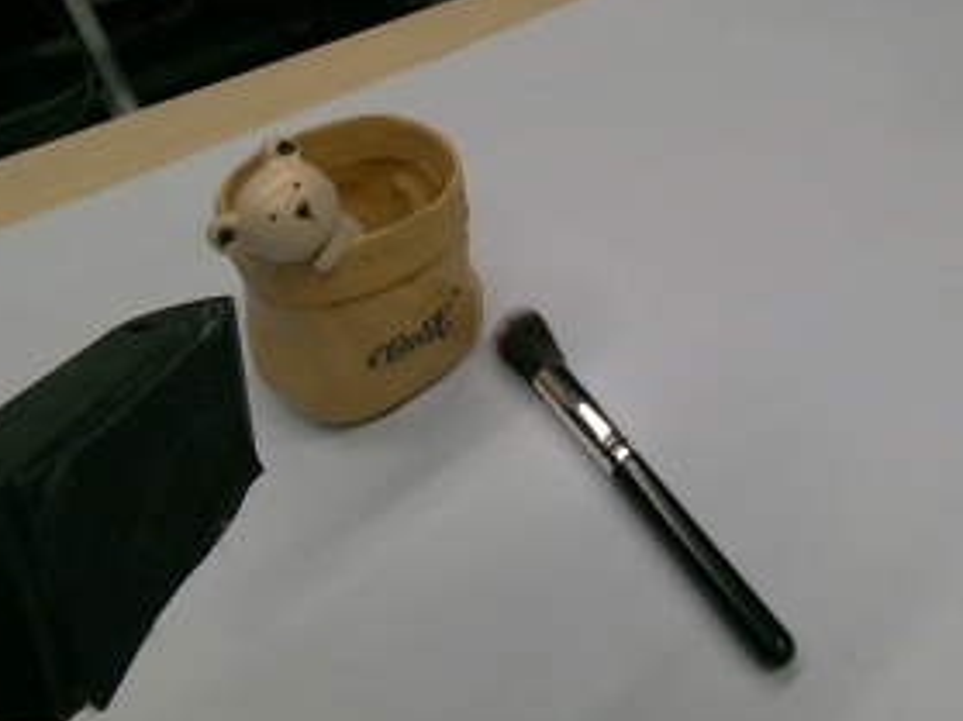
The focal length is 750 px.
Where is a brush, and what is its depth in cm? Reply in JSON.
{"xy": [636, 481], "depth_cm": 23.4}
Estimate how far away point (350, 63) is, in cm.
44.7
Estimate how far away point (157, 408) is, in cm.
7.2
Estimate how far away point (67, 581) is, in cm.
6.1
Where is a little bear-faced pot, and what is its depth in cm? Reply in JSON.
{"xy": [357, 263], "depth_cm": 21.6}
